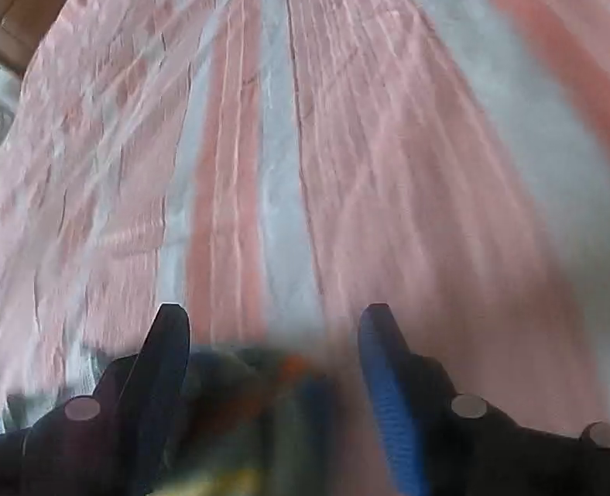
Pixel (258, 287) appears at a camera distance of 197 mm.
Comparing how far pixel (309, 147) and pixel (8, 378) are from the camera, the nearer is pixel (309, 147).
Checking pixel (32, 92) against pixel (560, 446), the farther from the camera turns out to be pixel (32, 92).
